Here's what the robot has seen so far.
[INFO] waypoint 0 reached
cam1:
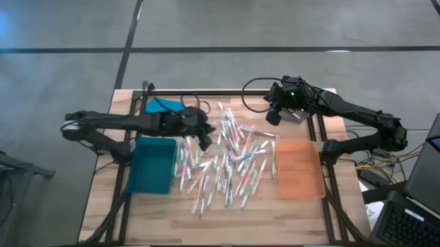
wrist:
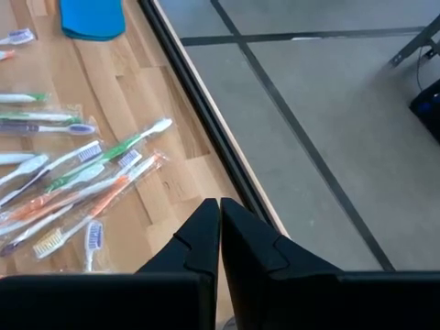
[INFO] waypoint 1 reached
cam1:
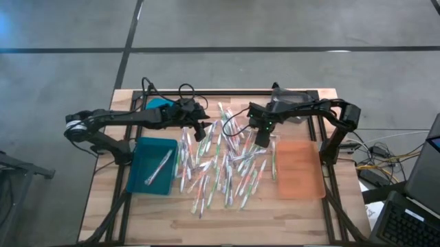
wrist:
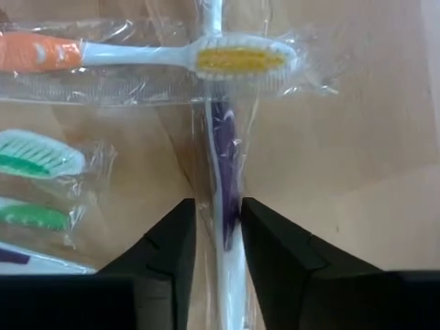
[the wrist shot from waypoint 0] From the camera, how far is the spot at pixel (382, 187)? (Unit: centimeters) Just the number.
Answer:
186.6
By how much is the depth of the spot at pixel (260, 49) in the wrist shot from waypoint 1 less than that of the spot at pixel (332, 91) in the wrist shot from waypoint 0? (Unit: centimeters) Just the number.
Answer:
206.2
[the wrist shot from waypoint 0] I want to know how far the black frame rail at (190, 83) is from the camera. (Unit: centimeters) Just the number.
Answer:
46.9
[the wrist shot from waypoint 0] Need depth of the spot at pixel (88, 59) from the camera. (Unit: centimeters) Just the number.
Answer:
43.0
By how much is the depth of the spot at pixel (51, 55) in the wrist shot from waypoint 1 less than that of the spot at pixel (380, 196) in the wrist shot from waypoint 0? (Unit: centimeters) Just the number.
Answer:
173.4
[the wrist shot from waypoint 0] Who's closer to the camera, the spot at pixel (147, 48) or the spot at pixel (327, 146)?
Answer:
spot at pixel (147, 48)
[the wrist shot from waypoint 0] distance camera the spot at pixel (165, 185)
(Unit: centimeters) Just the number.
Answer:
38.2
